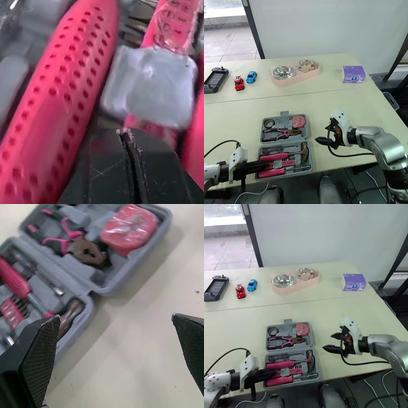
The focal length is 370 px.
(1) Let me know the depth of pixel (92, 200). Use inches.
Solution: Roughly 2.5 inches.
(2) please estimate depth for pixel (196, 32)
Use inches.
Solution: Roughly 5.7 inches.
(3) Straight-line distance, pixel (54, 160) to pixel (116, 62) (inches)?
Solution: Roughly 1.7 inches.
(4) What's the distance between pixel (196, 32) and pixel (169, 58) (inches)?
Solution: Roughly 0.9 inches.
